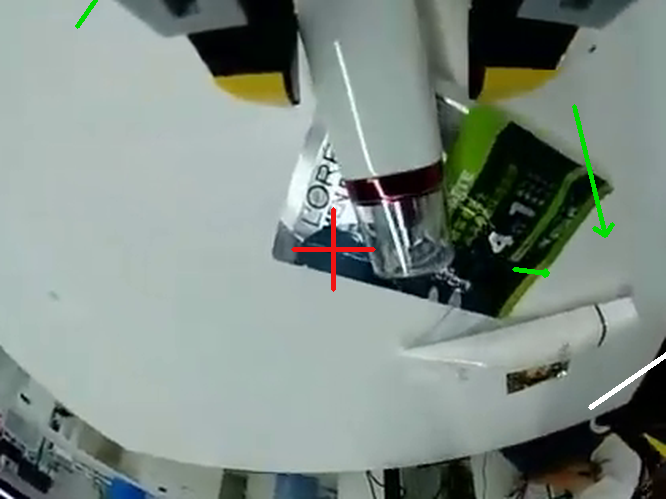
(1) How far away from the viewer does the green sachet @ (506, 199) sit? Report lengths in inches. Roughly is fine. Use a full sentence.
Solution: The z-distance from the camera to the green sachet @ (506, 199) is 6 inches.
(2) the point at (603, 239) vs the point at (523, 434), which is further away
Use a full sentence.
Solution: Ranking the point at (603, 239) and the point at (523, 434) by depth, the farther comes out as the point at (523, 434).
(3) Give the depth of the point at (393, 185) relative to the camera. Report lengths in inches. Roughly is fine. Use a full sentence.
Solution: The z-distance from the camera to the point at (393, 185) is 5 inches.
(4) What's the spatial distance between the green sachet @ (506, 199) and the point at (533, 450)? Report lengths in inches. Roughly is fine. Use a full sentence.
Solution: The distance separating the green sachet @ (506, 199) and the point at (533, 450) is roughly 56 inches.
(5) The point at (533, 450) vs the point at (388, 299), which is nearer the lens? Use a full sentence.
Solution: From the camera's viewpoint, the closer of the point at (533, 450) and the point at (388, 299) is the point at (388, 299).
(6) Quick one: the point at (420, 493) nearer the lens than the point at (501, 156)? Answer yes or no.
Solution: no
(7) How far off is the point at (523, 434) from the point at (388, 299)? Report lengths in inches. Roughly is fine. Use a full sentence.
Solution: The estimated distance from the point at (523, 434) to the point at (388, 299) is 14 inches.
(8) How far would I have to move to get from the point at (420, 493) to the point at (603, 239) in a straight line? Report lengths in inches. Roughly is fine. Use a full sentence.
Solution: The direct distance between the point at (420, 493) and the point at (603, 239) works out to 76 inches.
